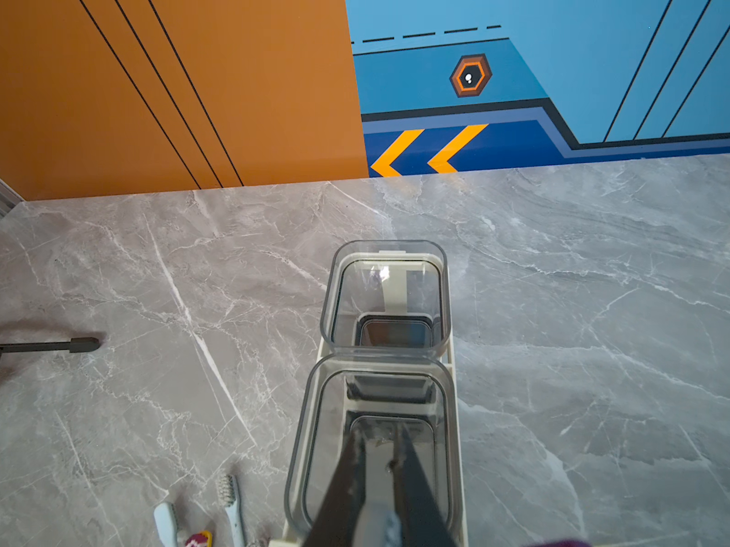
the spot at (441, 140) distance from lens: 16.2in
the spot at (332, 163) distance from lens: 17.7in
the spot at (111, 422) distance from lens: 11.2in
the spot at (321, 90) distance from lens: 14.7in
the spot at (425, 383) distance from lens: 6.7in
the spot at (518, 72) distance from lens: 13.5in
